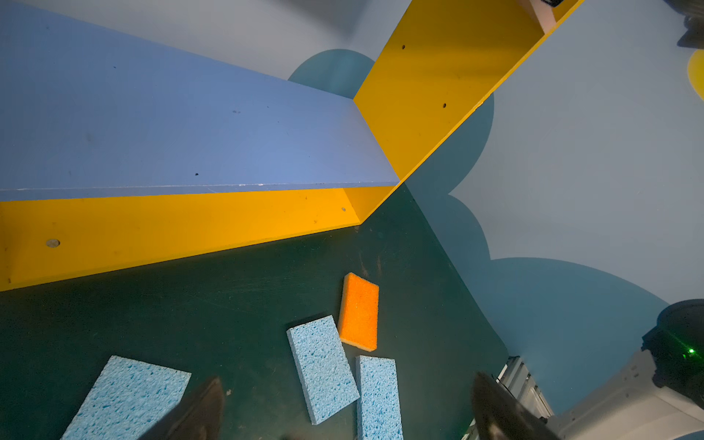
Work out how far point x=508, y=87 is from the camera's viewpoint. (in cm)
The camera is 58.1 cm from point x=508, y=87.

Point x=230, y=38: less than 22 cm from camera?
No.

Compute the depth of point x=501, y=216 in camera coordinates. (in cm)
63.9 cm.

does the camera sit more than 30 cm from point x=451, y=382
Yes.

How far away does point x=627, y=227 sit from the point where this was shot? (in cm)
Around 49.4 cm.

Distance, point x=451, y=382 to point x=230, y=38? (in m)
Straight line: 0.699 m.

